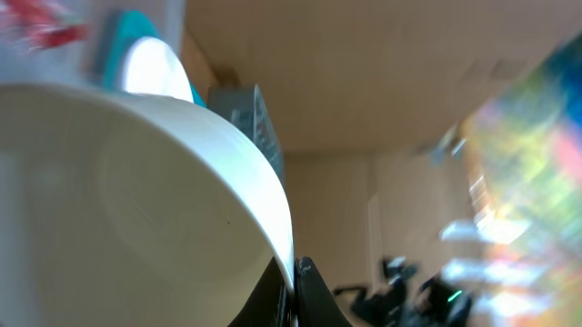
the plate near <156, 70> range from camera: 15 inches
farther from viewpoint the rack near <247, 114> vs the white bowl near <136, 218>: the rack
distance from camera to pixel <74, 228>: 4 inches
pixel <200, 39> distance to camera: 23 inches
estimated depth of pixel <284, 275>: 3 inches
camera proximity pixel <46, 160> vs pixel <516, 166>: pixel <46, 160>
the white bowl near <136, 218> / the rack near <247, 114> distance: 20 inches
